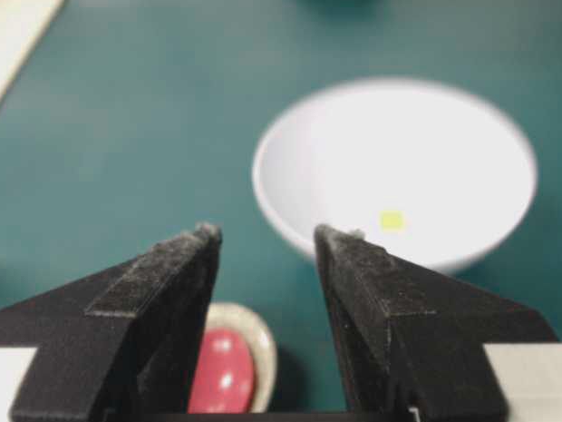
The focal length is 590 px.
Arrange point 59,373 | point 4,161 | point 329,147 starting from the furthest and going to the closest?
point 4,161
point 329,147
point 59,373

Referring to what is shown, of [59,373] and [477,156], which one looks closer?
[59,373]

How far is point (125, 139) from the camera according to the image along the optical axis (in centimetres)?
49.4

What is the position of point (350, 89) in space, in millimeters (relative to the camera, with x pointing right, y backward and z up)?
(45, -387, 79)

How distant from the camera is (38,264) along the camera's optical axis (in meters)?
0.401

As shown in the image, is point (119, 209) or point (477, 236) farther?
point (119, 209)

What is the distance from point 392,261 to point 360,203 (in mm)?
276

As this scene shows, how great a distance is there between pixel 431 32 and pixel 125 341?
21.47 inches

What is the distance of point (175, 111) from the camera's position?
20.36 inches

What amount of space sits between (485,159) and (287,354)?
16.5 cm

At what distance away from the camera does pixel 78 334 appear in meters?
0.082

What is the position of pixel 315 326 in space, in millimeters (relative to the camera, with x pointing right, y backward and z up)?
(20, -345, -68)

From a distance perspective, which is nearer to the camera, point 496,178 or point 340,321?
point 340,321

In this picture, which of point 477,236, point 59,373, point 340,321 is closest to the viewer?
point 59,373

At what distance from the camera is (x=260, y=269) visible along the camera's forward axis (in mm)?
380

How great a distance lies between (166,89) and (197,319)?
1.429 feet

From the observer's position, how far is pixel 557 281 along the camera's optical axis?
349 millimetres

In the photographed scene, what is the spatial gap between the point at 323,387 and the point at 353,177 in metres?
0.146

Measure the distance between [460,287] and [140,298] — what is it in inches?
2.12

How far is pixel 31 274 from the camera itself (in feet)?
1.299

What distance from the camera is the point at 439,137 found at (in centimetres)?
38.1

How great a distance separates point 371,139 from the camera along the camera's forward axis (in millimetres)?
396

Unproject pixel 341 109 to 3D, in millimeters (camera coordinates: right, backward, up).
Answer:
(40, -390, 67)
